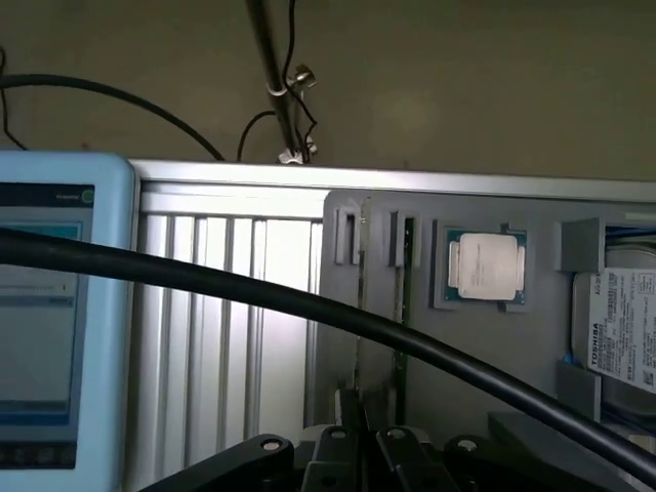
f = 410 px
The surface at x=151, y=391 vs the hard drive at x=625, y=328: is the first one farther from the camera? (yes/no) Yes
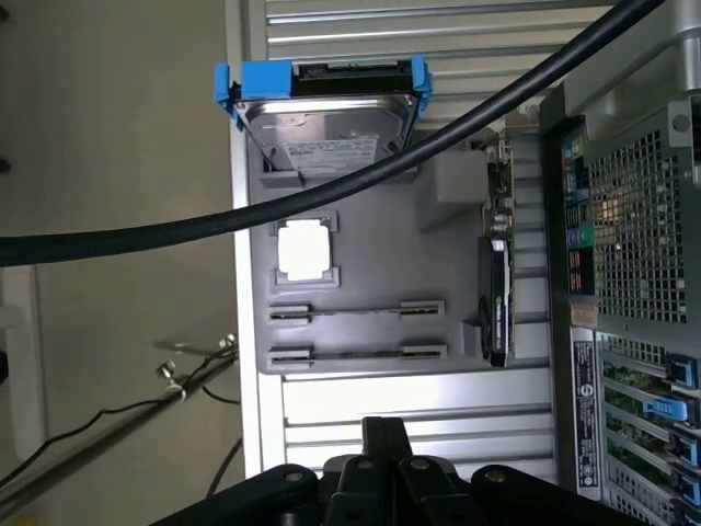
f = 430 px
The surface at x=42, y=384 vs the ram at x=357, y=313: is the first one farther from the camera? (yes/no) Yes
